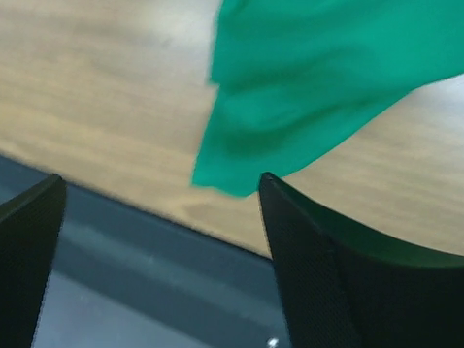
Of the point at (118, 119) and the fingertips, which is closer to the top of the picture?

The point at (118, 119) is closer to the top edge than the fingertips.

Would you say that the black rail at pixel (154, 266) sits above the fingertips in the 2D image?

No.

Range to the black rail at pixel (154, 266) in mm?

I'd say 330 mm.

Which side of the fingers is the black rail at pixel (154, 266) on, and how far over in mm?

Roughly 12 mm left.

